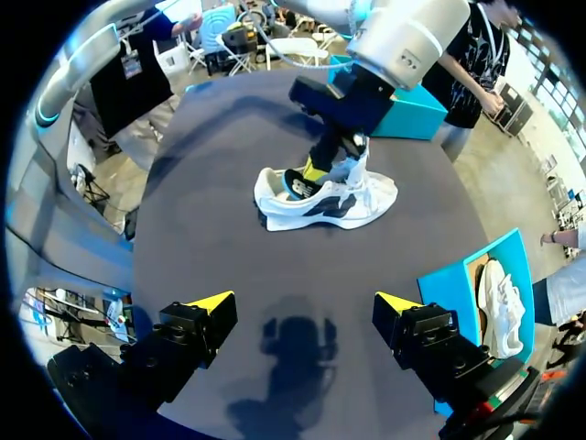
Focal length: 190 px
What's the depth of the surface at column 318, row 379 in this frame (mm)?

265mm

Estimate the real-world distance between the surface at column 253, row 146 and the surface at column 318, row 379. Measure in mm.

554mm

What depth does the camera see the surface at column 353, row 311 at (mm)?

321mm

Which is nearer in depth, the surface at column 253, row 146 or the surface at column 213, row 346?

the surface at column 213, row 346

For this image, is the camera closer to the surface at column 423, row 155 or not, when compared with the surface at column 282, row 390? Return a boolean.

false

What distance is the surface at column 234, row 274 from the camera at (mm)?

338mm

